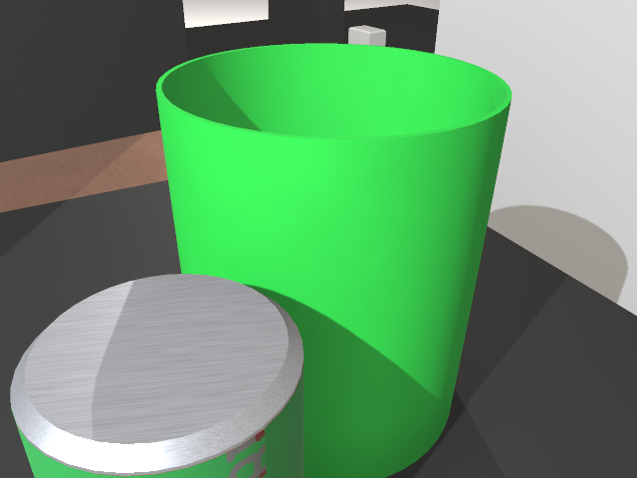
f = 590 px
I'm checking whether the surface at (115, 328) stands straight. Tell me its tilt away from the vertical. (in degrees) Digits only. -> 90
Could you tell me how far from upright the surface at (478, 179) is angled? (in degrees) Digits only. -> 1
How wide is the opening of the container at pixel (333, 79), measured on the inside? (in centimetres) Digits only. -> 12.6
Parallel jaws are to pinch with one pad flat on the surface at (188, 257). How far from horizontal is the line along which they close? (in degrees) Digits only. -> 1
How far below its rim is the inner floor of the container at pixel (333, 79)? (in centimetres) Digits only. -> 14.6
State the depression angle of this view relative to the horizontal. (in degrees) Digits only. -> 30
